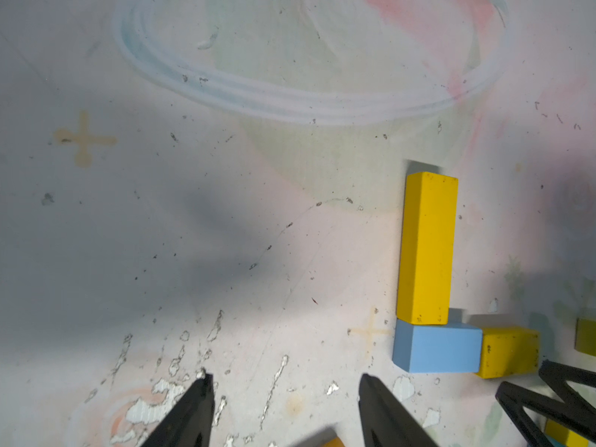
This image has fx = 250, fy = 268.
Q: So how far away from us is point <105, 252> in this picture in cm? Roughly is fine.
A: 12 cm
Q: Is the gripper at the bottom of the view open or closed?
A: It's open, with a clear gap between its two dark fingers.
Q: distance from camera to the short yellow block at <509, 352> in cm? Roughly is fine.
A: 18 cm
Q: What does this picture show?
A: It shows a close view from a gripper looking at yellow and blue blocks on a scuffed, pale surface.
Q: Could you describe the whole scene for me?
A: Yellow and light blue blocks sit on a worn, whitish surface with chipped paint, dark specks and faint coloured smudges. Most of the blocks are towards the right side, with part of another yellow one at the bottom edge. Two dark gripper fingers reach in from the bottom, and more black finger-like parts show at the lower right.
